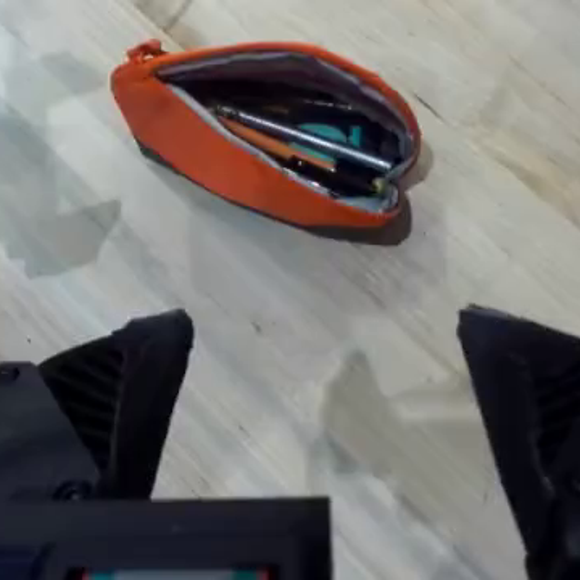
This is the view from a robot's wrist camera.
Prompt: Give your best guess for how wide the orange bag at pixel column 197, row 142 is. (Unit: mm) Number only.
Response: 115

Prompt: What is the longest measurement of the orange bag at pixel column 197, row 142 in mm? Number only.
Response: 213

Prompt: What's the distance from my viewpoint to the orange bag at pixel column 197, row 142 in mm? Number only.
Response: 401

